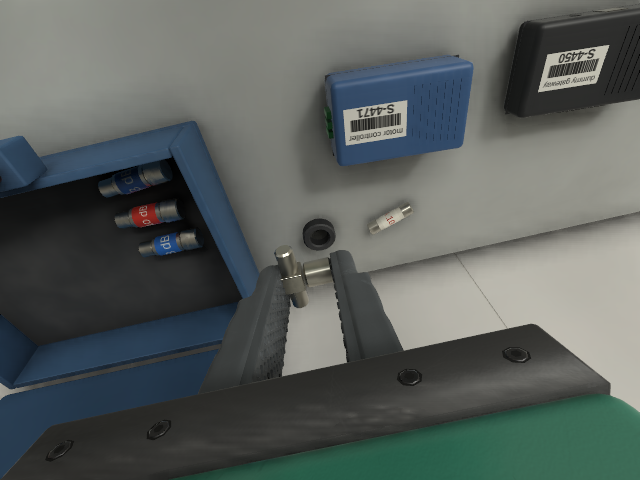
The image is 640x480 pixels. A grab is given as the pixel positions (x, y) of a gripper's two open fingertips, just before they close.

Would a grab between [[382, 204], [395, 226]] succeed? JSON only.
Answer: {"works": true}

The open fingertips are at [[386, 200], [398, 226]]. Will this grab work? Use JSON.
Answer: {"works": true}

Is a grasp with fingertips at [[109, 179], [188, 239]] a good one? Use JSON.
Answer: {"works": false, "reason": "blocked"}

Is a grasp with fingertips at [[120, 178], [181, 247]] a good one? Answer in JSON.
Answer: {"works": false, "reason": "blocked"}

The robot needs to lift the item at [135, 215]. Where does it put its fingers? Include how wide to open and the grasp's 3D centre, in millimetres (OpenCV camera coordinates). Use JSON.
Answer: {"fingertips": [[143, 195], [161, 226]], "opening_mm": 35, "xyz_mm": [-160, -28, 318]}

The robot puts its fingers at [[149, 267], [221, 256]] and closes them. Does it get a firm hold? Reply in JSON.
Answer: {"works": false, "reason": "misses"}

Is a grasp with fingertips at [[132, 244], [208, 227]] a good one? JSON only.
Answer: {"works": true}

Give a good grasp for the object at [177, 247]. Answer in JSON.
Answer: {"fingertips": [[137, 246], [208, 233]]}

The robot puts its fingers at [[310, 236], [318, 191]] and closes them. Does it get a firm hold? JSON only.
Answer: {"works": false, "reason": "finger_hits_object"}

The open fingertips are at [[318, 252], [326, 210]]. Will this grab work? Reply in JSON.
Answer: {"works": true}

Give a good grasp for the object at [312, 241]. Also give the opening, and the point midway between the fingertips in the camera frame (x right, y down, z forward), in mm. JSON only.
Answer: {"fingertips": [[294, 236], [343, 227]], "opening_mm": 56, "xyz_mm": [-1, -9, 370]}

